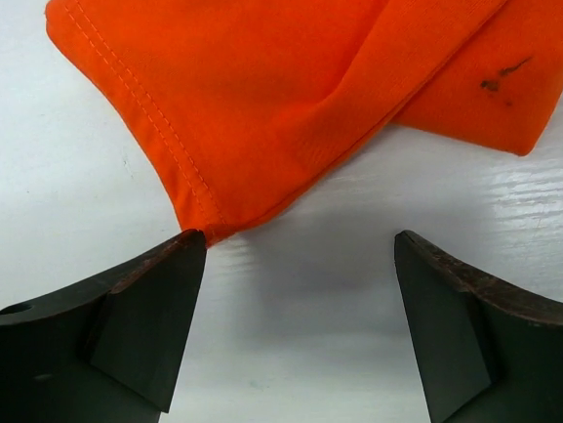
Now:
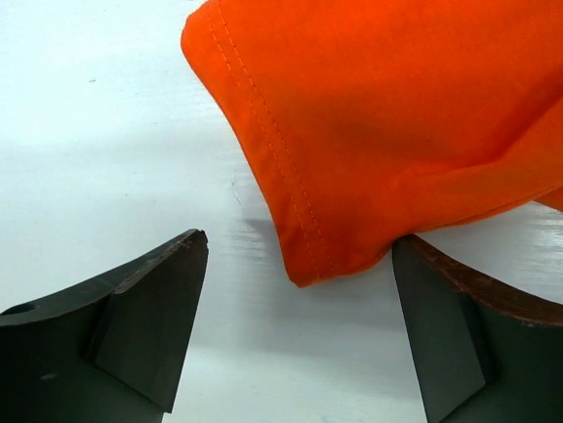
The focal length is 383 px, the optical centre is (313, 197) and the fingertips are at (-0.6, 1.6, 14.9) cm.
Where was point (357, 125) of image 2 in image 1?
[220, 81]
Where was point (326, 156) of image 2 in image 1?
[201, 118]
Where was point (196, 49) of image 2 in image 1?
[59, 31]
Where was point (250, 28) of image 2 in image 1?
[99, 2]
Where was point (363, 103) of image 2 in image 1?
[219, 57]
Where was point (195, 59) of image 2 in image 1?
[60, 41]
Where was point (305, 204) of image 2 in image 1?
[193, 169]
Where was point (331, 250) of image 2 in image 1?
[223, 209]
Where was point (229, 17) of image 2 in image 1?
out of view
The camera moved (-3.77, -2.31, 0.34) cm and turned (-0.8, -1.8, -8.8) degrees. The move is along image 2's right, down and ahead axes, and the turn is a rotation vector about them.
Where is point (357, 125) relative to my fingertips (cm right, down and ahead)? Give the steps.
Same point in image 1: (220, 81)
Lens distortion: small
With the camera's turn undone = (220, 81) rotated by (0.8, 1.8, 8.8) degrees = (251, 64)
Disparity in x = 251 − 357 = -106 px
Pixels from centre = 251 − 313 = -62 px
Depth = (focal length × move right − pixels from centre × move ahead) / disparity = (383 × (-3.77) − (-62) × 0.34) / (-106) = (-1443.91 − (-21.08)) / (-106) = -1422.83 / (-106) = 13.4 cm
Right of the camera = (x − centre x) × depth / focal length = (357 − 313) × 13.4 / 383 = 1.5 cm
Down from the camera = (y − centre y) × depth / focal length = (125 − 197) × 13.4 / 383 = -2.5 cm
Offset = (right, down, depth) − fingertips = (1.5, -2.5, 13.4) − (-0.6, 1.6, 14.9) = (2.1, -4.1, -1.5) cm
Would closing now pinch that exact spot? no
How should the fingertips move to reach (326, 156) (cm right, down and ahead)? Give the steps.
Same point in image 1: (201, 118)
Lens distortion: small
With the camera's turn undone = (201, 118) rotated by (0.8, 1.8, 8.8) degrees = (227, 98)
Disparity in x = 227 − 326 = -99 px
Pixels from centre = 227 − 313 = -86 px
Depth = (focal length × move right − pixels from centre × move ahead) / disparity = (383 × (-3.77) − (-86) × 0.34) / (-99) = (-1443.91 − (-29.24)) / (-99) = -1414.67 / (-99) = 14.3 cm
Right of the camera = (x − centre x) × depth / focal length = (326 − 313) × 14.3 / 383 = 0.5 cm
Down from the camera = (y − centre y) × depth / focal length = (156 − 197) × 14.3 / 383 = -1.5 cm
Offset = (right, down, depth) − fingertips = (0.5, -1.5, 14.3) − (-0.6, 1.6, 14.9) = (1.1, -3.1, -0.6) cm
Would closing now pinch that exact spot? no
